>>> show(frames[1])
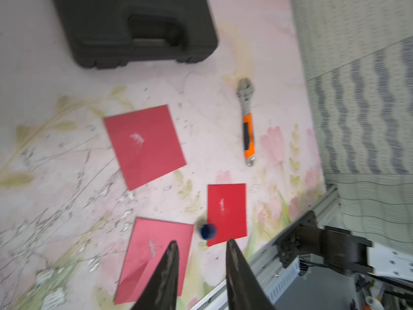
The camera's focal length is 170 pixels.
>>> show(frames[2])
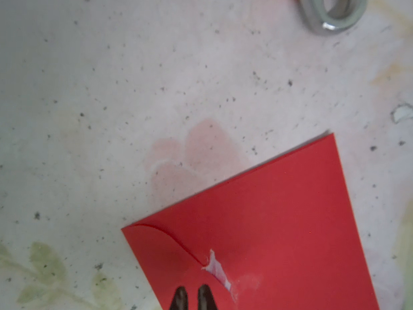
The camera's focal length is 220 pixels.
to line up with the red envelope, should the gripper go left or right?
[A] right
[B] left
A
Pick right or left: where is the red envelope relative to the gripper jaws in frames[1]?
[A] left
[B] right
A
